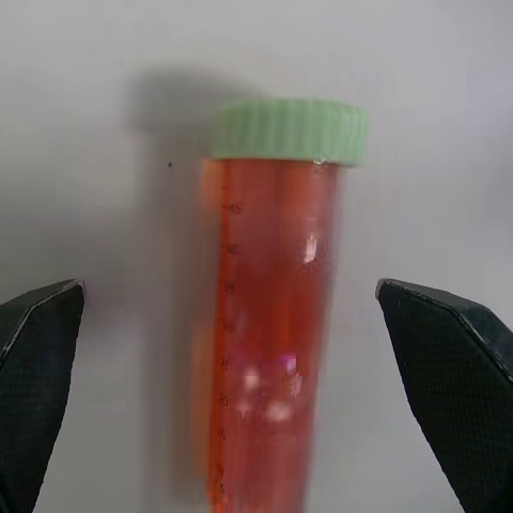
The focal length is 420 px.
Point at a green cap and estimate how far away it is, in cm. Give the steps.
Position in the image: (253, 128)
Endpoints: (288, 159), (291, 100)
Size in the image = sqrt((291 - 288)^2 + (159 - 100)^2) = 59 px
True size: about 1.2 cm
Depth = focal length * true size / size in the image = 420 * 1.2 / 59 = 8.5 cm
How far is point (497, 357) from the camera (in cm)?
6.3
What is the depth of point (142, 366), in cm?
11.6
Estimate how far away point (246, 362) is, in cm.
10.4
